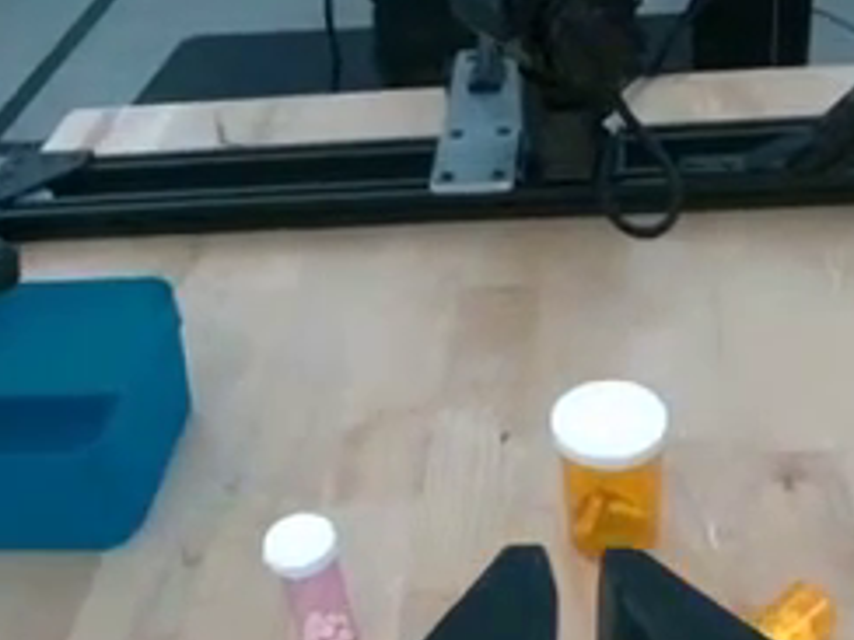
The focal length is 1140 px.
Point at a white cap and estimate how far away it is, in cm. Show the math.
Pixel: (610, 414)
Edges: (551, 426), (666, 426)
Span in the image = 666 - 551 = 115 px
Physical span: about 4.4 cm
Distance from the camera = focal length * physical span / span in the image = 1140 * 4.4 / 115 = 43.6 cm
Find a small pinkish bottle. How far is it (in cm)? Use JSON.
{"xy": [299, 540], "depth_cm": 41.5}
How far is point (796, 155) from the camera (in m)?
0.642
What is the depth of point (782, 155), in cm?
64.7
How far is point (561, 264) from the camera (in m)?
0.637
